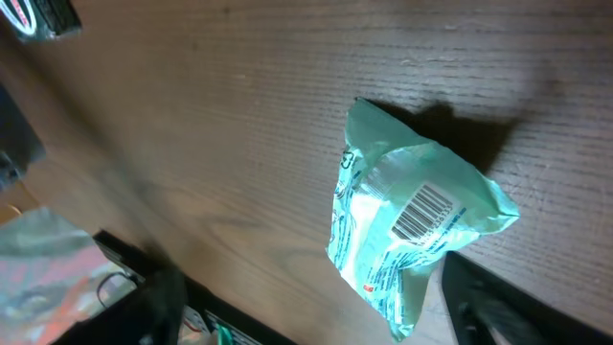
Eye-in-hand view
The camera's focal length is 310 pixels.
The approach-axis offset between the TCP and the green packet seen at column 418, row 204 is 3.3cm.
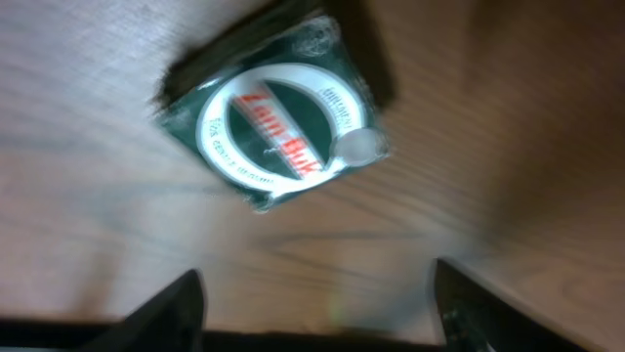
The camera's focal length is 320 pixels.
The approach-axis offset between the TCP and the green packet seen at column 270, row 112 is 2.7cm.
